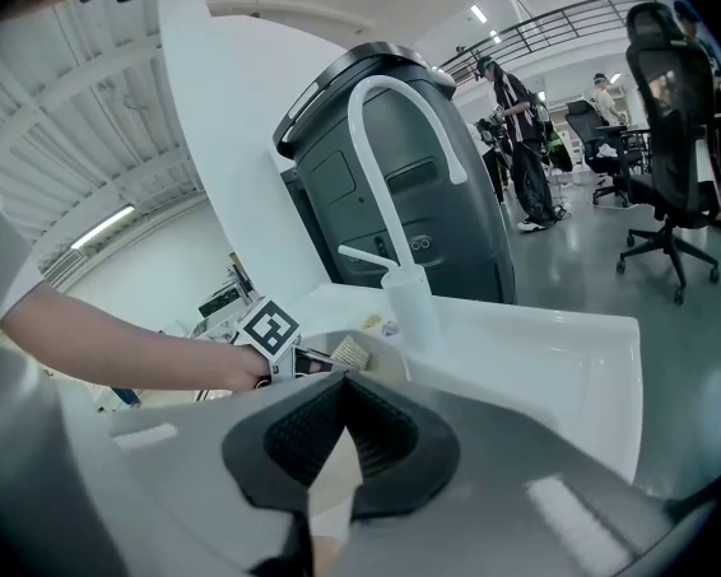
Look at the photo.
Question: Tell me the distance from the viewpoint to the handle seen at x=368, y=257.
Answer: About 24.1 centimetres from the camera.

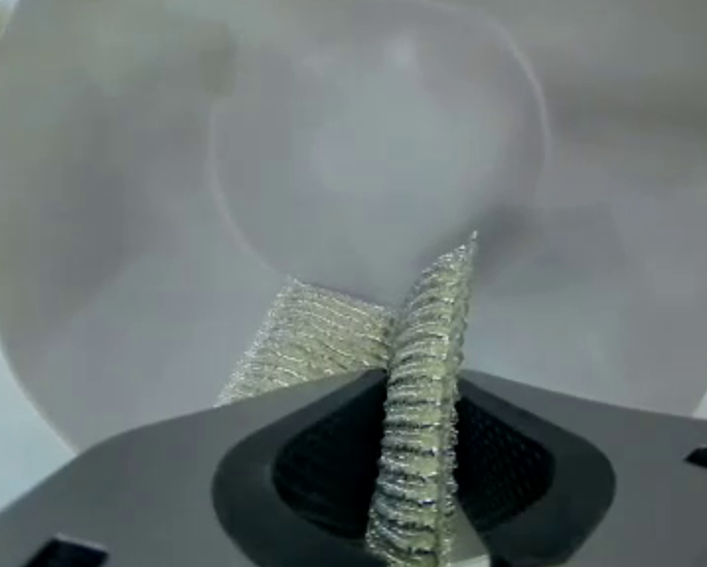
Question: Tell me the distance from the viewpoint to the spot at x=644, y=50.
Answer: About 8.7 centimetres from the camera.

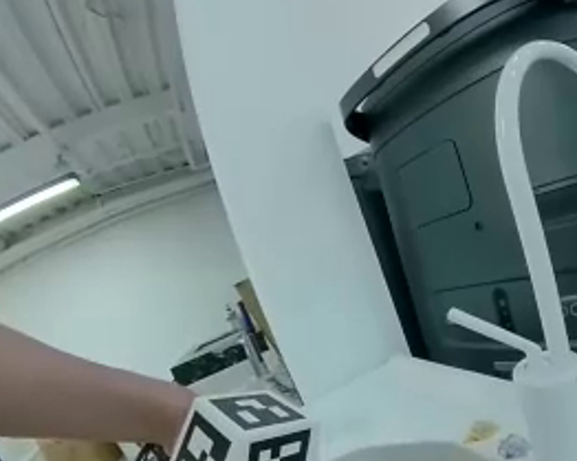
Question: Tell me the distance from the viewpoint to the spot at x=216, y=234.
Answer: About 400.7 centimetres from the camera.

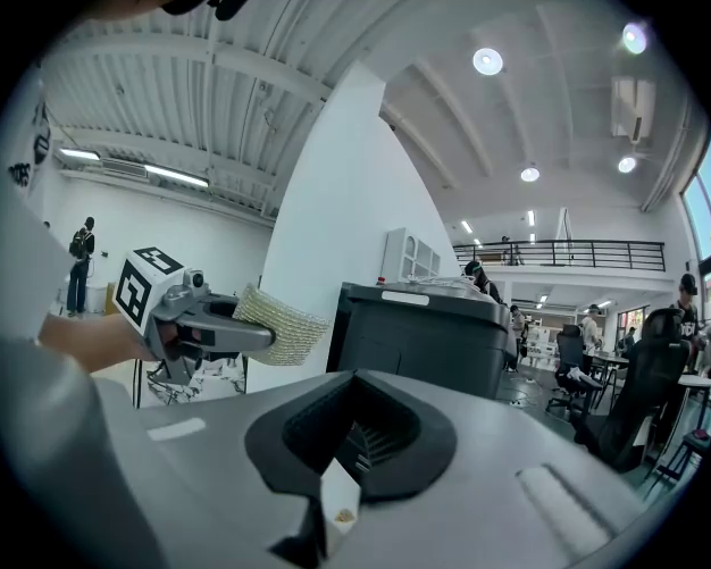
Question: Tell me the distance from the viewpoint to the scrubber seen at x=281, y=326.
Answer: About 17.4 centimetres from the camera.

